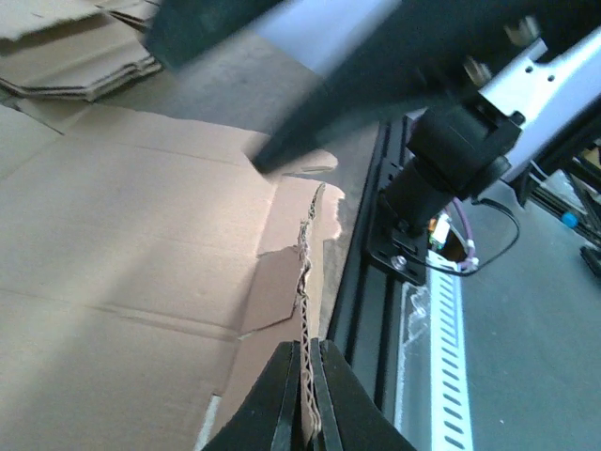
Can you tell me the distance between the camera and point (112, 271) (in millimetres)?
224

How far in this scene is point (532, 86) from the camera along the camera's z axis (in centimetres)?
29.1

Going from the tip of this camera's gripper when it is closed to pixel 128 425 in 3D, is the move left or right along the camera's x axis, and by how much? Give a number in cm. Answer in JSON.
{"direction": "left", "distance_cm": 7.1}

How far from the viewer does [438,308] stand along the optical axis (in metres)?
0.35

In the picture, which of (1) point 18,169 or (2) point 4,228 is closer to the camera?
(2) point 4,228

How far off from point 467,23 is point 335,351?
7.1 cm

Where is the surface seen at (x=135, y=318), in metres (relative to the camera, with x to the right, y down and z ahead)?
(-0.085, 0.045, 0.184)

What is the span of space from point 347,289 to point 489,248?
0.860 feet

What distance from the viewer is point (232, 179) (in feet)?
1.07

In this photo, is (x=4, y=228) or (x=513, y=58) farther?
(x=4, y=228)

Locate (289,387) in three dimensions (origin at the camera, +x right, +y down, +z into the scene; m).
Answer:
(-0.003, 0.029, 0.067)

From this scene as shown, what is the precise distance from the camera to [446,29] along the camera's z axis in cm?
6.7

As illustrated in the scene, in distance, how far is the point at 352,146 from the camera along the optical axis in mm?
497

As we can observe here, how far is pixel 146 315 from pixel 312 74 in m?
0.51

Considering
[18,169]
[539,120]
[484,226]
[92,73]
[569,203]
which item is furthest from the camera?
[569,203]

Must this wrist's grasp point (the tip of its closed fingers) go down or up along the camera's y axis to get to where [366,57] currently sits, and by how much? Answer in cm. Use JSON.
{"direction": "up", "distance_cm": 6.8}

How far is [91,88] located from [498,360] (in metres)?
0.42

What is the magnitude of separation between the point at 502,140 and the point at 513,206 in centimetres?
35.0

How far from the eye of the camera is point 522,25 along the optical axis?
8.5cm

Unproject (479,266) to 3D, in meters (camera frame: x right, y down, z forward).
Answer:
(0.209, 0.045, 0.437)

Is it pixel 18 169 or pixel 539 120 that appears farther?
pixel 539 120

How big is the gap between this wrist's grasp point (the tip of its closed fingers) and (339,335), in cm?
19.4

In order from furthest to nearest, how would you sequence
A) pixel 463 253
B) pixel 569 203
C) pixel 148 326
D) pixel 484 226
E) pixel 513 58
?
pixel 569 203 > pixel 484 226 > pixel 463 253 > pixel 148 326 > pixel 513 58

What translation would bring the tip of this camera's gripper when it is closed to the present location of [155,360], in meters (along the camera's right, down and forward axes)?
(-0.070, 0.026, 0.074)

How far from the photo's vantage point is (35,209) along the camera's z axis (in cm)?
23.4

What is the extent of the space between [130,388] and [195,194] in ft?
0.56

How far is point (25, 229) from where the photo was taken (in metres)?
0.22
